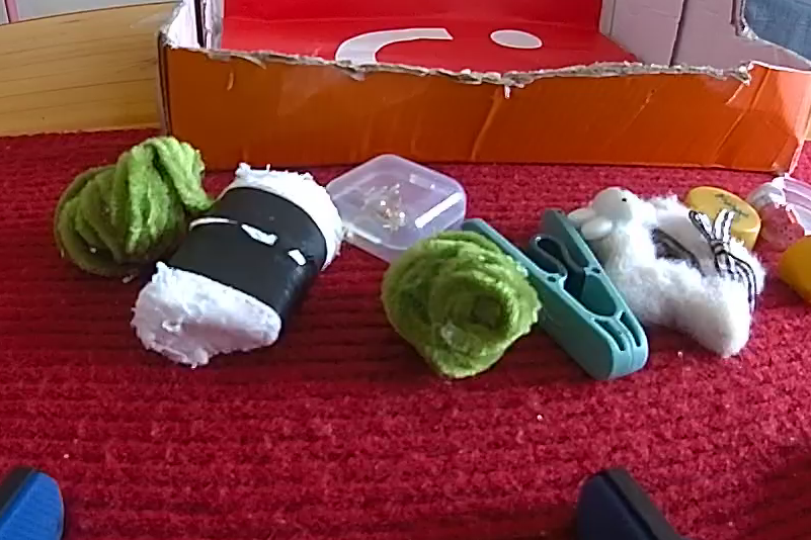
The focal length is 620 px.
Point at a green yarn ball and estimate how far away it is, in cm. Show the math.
Position in the image: (461, 300)
Opposite edges: (410, 247), (506, 349)
Size in pixels = sqrt((506 - 410)^2 + (349 - 247)^2) = 140 px
Physical size: about 3.0 cm
Distance from the camera = focal length * physical size / size in pixels = 620 * 3.0 / 140 = 13.3 cm
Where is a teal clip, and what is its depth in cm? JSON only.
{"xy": [590, 323], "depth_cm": 13.4}
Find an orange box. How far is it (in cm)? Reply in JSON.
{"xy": [709, 95], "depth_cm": 18.4}
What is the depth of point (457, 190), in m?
0.174
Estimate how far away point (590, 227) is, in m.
0.163
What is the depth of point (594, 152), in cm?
21.4
